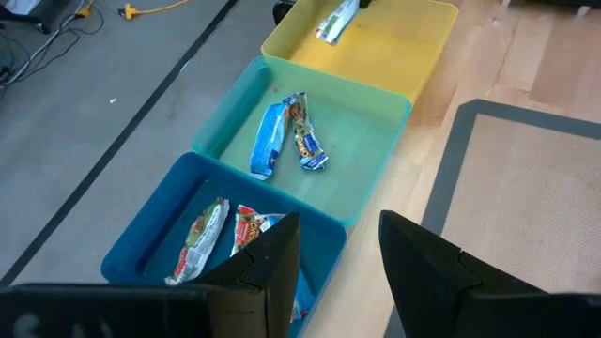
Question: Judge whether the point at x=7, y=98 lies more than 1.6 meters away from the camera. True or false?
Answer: True

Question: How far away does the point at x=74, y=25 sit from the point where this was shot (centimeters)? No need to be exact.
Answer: About 237 centimeters

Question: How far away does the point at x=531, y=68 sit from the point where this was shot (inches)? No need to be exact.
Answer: About 18 inches

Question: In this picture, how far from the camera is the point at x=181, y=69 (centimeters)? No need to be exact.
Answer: About 191 centimeters

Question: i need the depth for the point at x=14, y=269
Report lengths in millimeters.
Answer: About 1471 millimeters

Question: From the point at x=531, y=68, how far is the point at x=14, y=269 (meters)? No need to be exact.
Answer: About 2.12 meters

